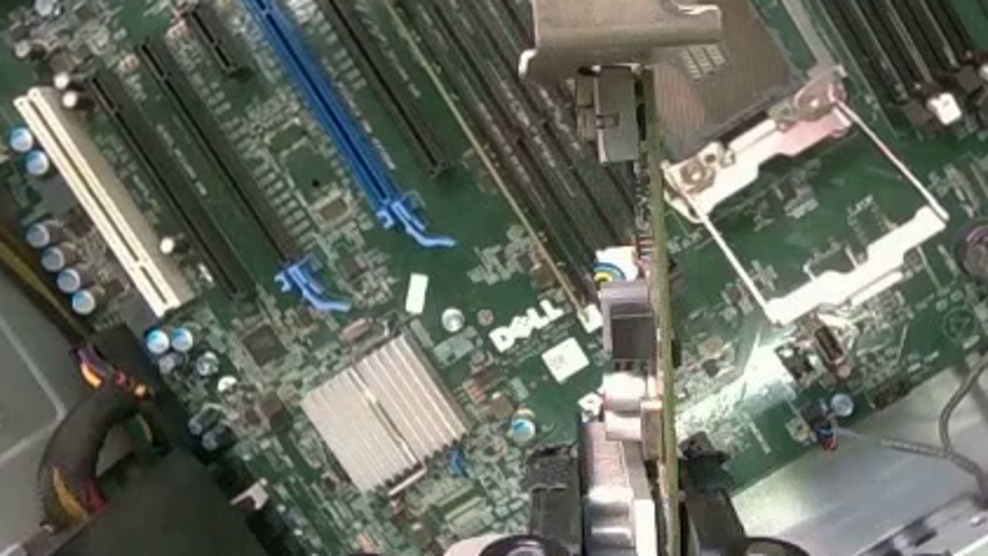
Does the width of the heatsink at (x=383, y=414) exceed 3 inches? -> No
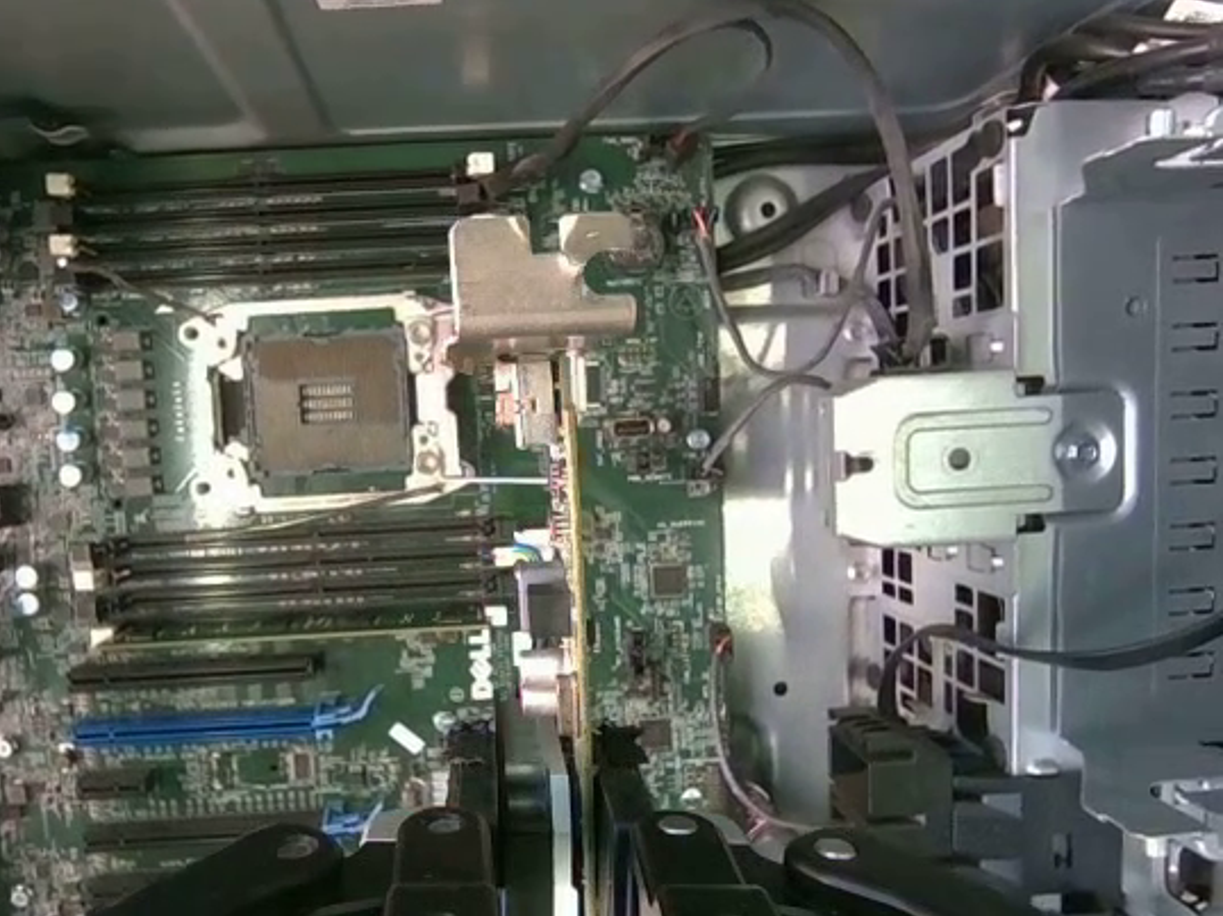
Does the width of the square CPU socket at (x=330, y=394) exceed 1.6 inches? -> Yes
